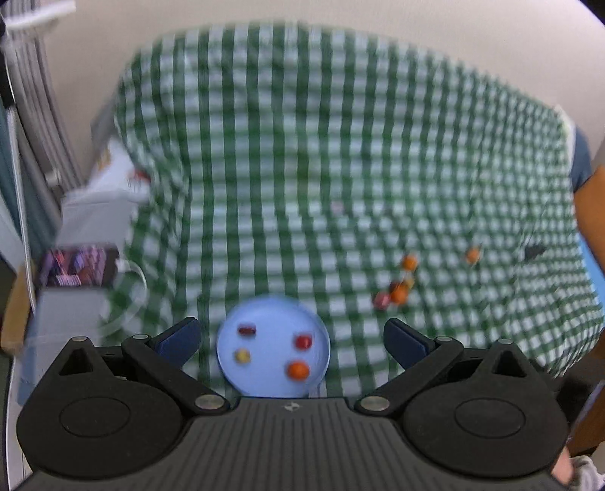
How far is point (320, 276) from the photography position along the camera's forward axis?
0.602 meters

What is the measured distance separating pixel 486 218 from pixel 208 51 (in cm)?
91.6

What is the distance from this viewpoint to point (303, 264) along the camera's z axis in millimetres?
617

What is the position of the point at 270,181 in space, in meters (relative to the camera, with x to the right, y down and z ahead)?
(-0.061, -0.179, 0.703)

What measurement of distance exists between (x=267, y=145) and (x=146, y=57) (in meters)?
0.395

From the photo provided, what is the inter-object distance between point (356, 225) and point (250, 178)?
0.295 metres

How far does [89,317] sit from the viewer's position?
31.7 cm

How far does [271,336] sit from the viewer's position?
1.631 feet

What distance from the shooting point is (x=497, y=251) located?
688 millimetres

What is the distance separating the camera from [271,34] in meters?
0.514

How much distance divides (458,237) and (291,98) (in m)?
0.592

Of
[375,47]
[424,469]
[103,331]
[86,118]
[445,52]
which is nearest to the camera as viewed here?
[424,469]

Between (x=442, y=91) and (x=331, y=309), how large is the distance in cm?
67.8

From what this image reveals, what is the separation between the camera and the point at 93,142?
1.985 ft

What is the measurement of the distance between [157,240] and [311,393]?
0.398 meters

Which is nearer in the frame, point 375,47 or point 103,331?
point 103,331

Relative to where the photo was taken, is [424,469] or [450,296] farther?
[450,296]

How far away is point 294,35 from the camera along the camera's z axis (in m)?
0.521

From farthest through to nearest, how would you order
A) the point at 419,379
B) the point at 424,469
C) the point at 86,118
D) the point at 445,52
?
the point at 86,118
the point at 445,52
the point at 419,379
the point at 424,469

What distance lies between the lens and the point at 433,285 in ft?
1.990

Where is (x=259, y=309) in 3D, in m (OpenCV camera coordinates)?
(-0.065, 0.110, 0.522)

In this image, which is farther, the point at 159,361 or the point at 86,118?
the point at 86,118

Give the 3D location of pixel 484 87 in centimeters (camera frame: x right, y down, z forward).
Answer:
(60.3, -51.8, 61.9)
